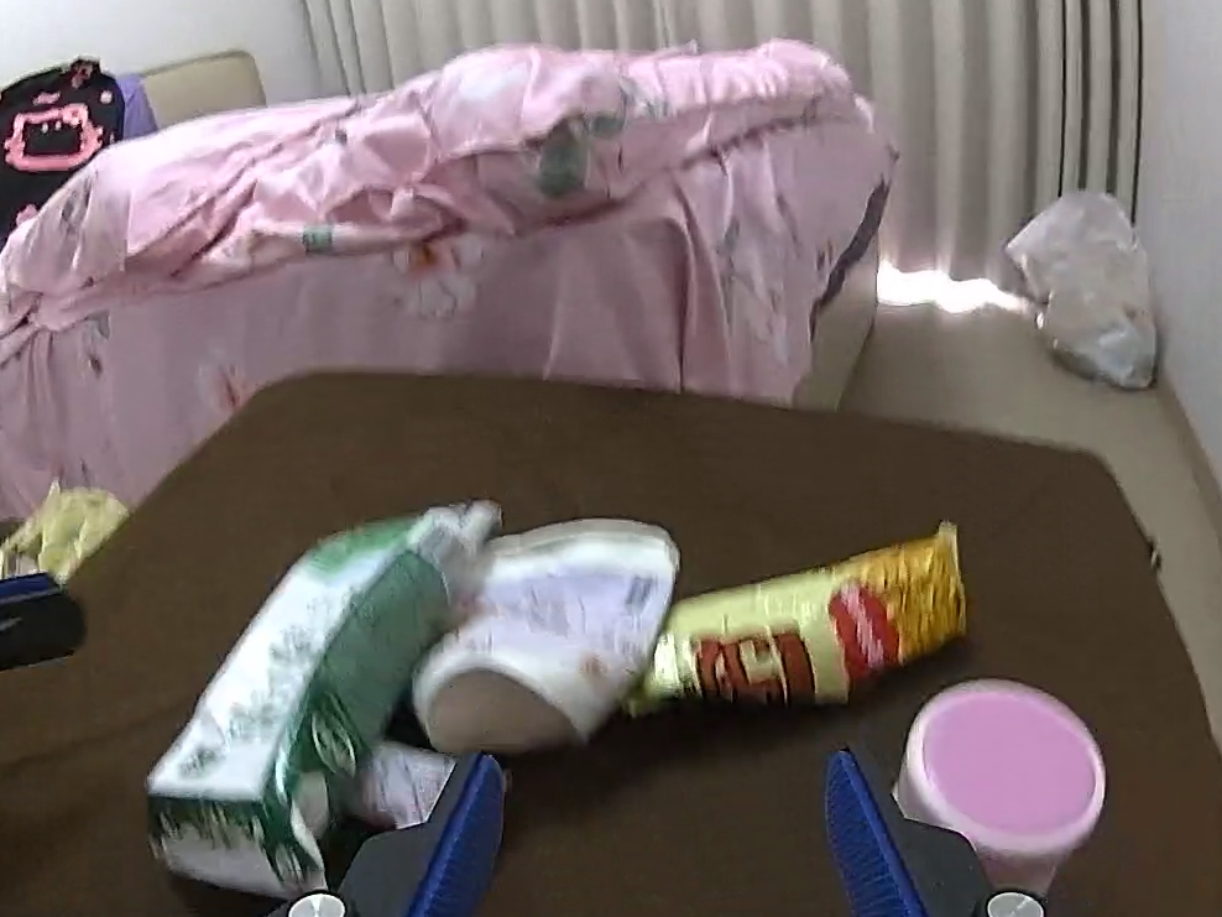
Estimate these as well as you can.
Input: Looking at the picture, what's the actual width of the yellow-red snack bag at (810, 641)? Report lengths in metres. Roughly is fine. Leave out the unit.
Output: 0.05
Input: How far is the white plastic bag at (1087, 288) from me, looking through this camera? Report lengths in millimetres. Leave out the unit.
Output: 1431
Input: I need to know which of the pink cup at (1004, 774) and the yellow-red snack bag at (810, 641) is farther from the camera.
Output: yellow-red snack bag
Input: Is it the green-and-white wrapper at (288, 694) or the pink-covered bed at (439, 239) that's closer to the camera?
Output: green-and-white wrapper
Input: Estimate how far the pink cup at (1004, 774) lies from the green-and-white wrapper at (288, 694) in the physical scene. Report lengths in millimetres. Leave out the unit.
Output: 188
